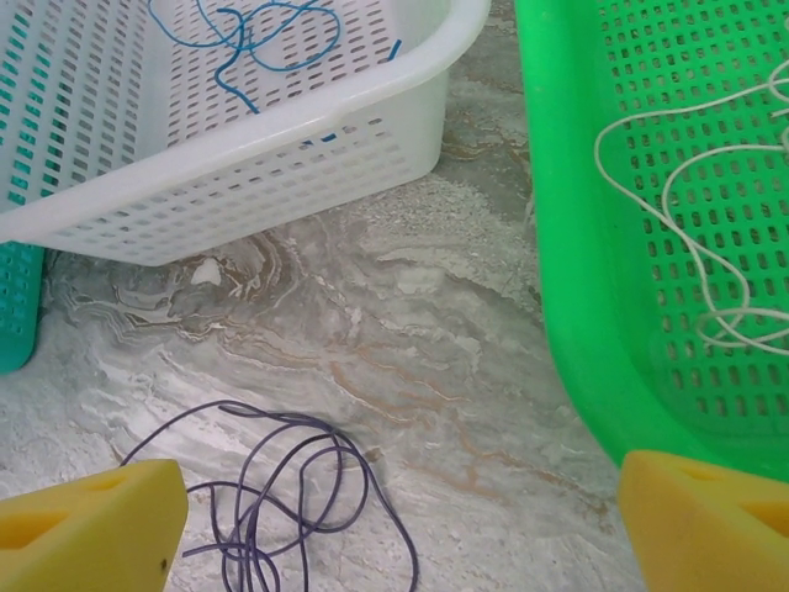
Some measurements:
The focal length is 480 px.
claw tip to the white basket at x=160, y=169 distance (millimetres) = 144
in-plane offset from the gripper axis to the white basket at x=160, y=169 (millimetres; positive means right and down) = (-86, -39)
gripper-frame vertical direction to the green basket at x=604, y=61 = up
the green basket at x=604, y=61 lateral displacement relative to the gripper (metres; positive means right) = 0.11
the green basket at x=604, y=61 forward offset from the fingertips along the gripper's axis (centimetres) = 22
